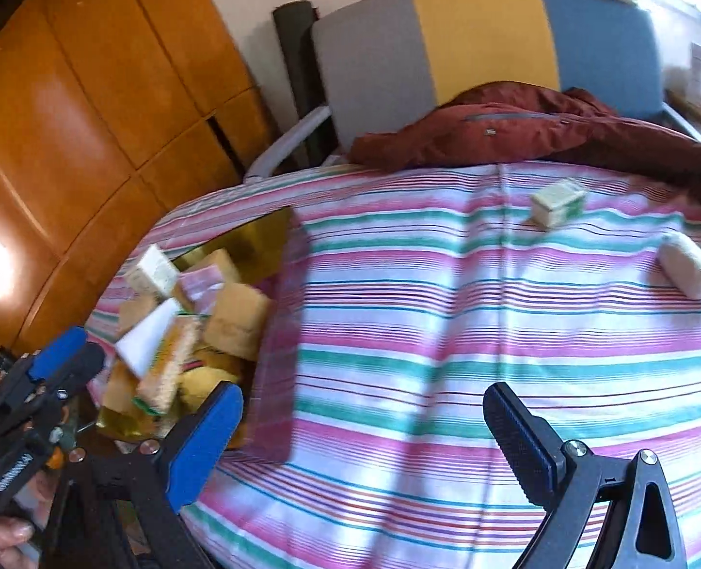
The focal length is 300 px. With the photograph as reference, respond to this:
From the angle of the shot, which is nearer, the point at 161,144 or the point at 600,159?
the point at 600,159

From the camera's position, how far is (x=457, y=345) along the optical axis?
0.709ft

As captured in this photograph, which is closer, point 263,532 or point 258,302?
point 263,532

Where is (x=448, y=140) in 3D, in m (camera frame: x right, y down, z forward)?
(0.121, -0.182, 0.328)

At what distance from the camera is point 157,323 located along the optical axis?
10.27 inches

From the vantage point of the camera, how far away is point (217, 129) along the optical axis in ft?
3.453

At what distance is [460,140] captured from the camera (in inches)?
12.75

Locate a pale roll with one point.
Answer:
(689, 265)

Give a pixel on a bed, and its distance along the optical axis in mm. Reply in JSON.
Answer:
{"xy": [461, 346], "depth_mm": 214}

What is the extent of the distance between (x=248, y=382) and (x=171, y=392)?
0.244 feet

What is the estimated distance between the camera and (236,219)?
19.83 inches

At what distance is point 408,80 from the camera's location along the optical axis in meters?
0.736

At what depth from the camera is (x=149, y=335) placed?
10.00 inches

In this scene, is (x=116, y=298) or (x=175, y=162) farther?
(x=175, y=162)

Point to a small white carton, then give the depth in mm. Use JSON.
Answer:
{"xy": [558, 202], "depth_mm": 230}

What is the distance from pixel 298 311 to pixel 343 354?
0.065 metres

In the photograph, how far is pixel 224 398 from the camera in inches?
3.75

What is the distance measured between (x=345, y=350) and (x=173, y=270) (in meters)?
0.307

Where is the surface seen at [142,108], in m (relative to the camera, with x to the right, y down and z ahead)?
(-0.749, -0.639, 0.730)

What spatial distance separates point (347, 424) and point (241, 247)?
0.279 meters
